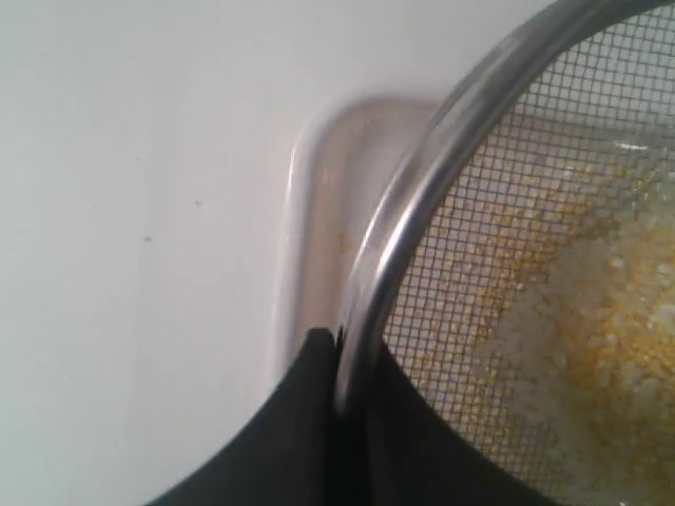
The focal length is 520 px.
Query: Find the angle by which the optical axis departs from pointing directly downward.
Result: around 14°
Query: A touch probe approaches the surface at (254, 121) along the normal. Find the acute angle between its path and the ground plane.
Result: around 90°
